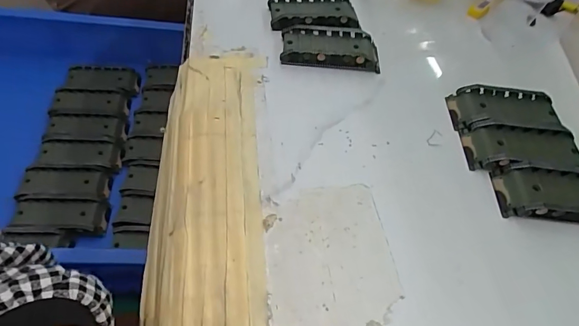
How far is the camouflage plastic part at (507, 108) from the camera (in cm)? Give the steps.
Endpoints: (447, 107), (553, 108)
Real size ≈ 9.6 cm
Size in pixels = √((553 − 447)² + (108 − 107)²) = 106 px
Focal length ≈ 400 px
Depth = focal length × real size / size in pixels = 400 × 9.6 / 106 = 36.2 cm
